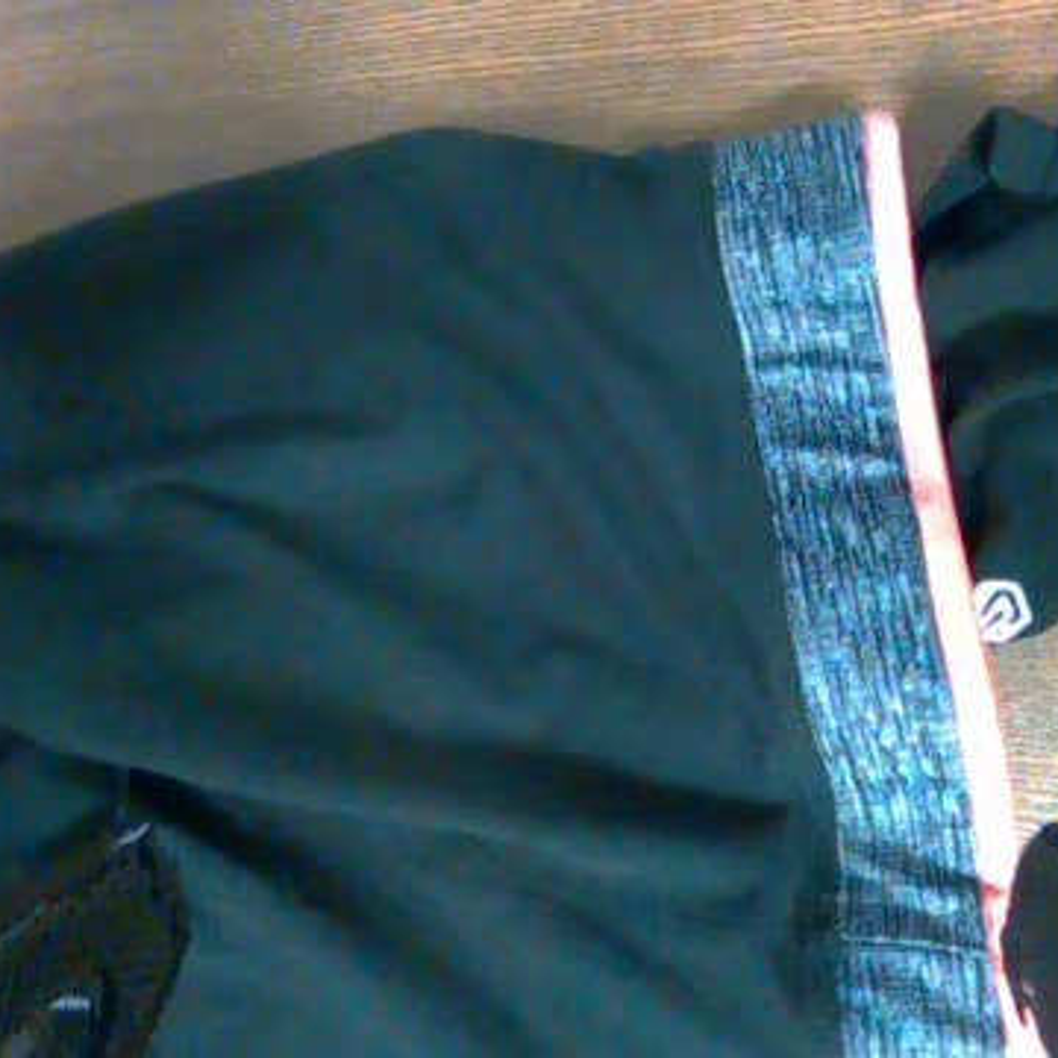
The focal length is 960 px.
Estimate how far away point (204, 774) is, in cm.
28.2
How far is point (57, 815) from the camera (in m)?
0.32
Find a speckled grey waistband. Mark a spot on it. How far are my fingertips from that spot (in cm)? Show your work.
Where the fingertips would meet: pixel (589, 876), depth ≈ 9.5 cm
Speckled grey waistband: pixel (792, 174), depth ≈ 23.1 cm
Ahead = object depth − fingertip depth = 23.1 − 9.5 = 13.6 cm
Right of the fingertips ≈ 4.9 cm
Down from the fingertips ≈ -12.0 cm
Straight-line distance = √(ahead² + right² + down²) = √(13.6² + 4.9² + (-12.0)²) = 18.8 cm
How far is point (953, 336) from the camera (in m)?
0.23
